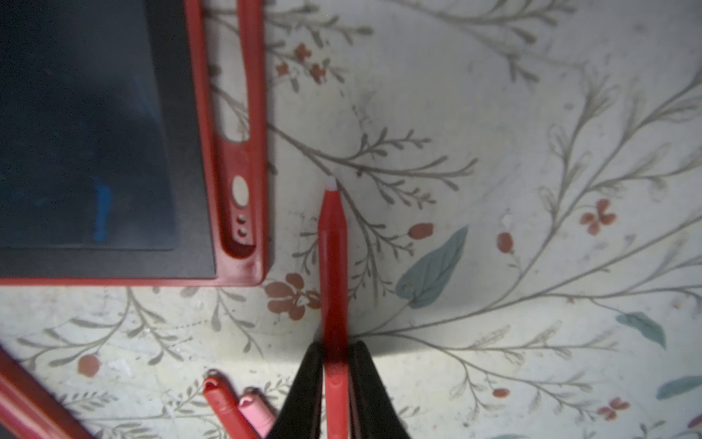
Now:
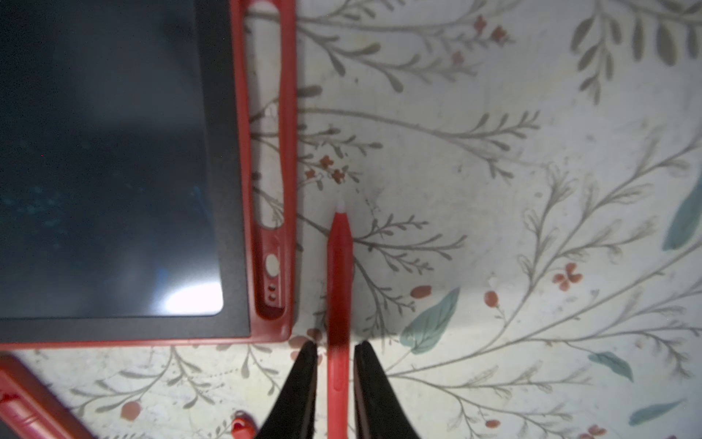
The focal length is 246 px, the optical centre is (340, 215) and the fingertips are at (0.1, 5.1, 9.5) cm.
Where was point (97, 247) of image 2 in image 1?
[20, 157]
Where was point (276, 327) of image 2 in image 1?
[247, 268]
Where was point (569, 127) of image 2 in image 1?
[614, 12]
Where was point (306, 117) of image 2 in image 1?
out of view
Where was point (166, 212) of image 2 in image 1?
[102, 112]
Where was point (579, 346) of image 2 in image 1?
[606, 304]
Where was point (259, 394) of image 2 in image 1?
[233, 351]
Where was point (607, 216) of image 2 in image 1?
[653, 138]
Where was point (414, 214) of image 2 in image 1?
[413, 128]
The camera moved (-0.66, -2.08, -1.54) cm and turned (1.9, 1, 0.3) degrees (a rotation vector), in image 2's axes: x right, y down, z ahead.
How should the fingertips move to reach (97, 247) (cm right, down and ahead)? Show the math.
In image 1: (20, 157)
Lens distortion: small
With the camera's turn undone = (20, 157) rotated by (-1.9, -1, -0.3) degrees = (10, 166)
Shift in x = 10 - 97 = -87 px
Pixels from centre = 10 - 340 = -330 px
Depth = (focal length * move right - pixels from centre * move ahead) / shift = (246 * (-0.66) - (-330) * (-1.54)) / (-87) = (-162.36 - 508.2) / (-87) = -670.56 / (-87) = 7.7 cm
Right of the camera = (x - centre x) * depth / focal length = (97 - 340) * 7.7 / 246 = -7.6 cm
Down from the camera = (y - centre y) * depth / focal length = (247 - 215) * 7.7 / 246 = 1.0 cm
Offset = (right, down, depth) - fingertips = (-7.6, 1.0, 7.7) - (0.1, 5.1, 9.5) = (-7.7, -4.1, -1.8) cm
Would closing now pinch that exact spot? no
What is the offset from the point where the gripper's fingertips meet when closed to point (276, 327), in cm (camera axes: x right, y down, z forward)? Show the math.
In image 1: (247, 268)
Lens distortion: small
With the camera's turn undone = (247, 268) rotated by (-1.9, -1, -0.3) degrees = (242, 278)
Shift in y = 278 - 327 = -49 px
Pixels from centre = 278 - 215 = 63 px
Depth = (focal length * move down - pixels from centre * move ahead) / shift = (246 * (-2.08) - 63 * (-1.54)) / (-49) = (-511.68 - (-97.02)) / (-49) = -414.66 / (-49) = 8.5 cm
Right of the camera: about -2.2 cm
Down from the camera: about 3.6 cm
Offset = (right, down, depth) - fingertips = (-2.2, 3.6, 8.5) - (0.1, 5.1, 9.5) = (-2.3, -1.5, -1.0) cm
Would closing now pinch that exact spot? maybe
